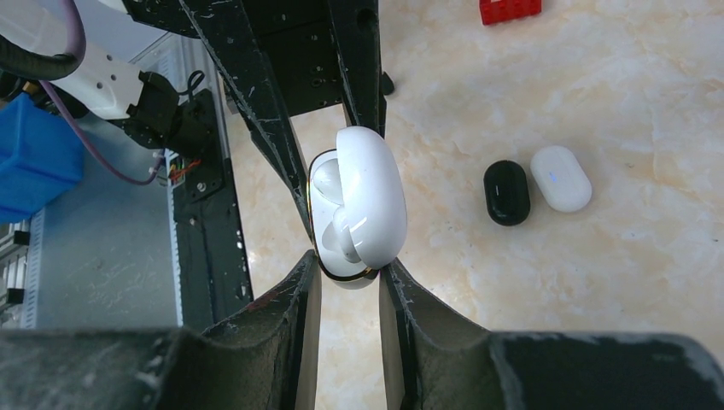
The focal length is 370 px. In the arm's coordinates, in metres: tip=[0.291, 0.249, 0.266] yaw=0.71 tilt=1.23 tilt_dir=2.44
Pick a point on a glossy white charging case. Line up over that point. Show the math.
Glossy white charging case: at (370, 183)
Spot straight below the gripper: (352, 258)
Offset right in the image ≈ 0.022 m
Offset up in the image ≈ 0.015 m
Image right, in the arm's axes = (cos(yaw), sin(yaw)) = (cos(0.71), sin(0.71)) = (0.758, 0.652)
Image up, in the arm's axes = (-sin(yaw), cos(yaw)) = (-0.652, 0.758)
Move = offset right · image right + offset up · image up = 0.022 · (0.758, 0.652) + 0.015 · (-0.652, 0.758) = (0.007, 0.026) m
Target = tip + move = (0.291, 0.249) + (0.007, 0.026) = (0.298, 0.275) m
Length of the move = √(0.007² + 0.026²) = 0.027 m
Lined up to begin with (within 0.02 m)? 0.027 ≥ 0.02, so no
